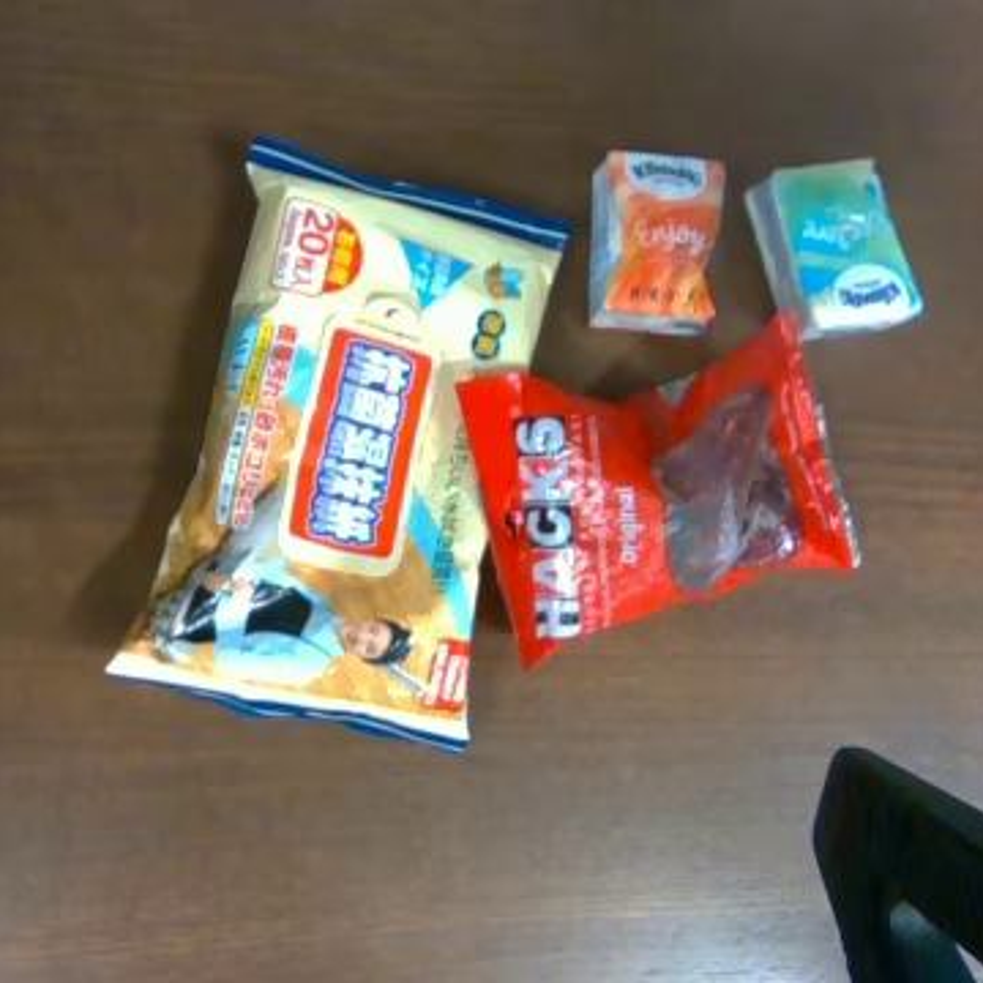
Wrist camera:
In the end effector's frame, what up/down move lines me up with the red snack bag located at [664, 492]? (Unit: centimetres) 8.0 down
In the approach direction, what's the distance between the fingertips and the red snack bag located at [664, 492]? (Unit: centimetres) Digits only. 24.2
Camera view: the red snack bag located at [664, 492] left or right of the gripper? right
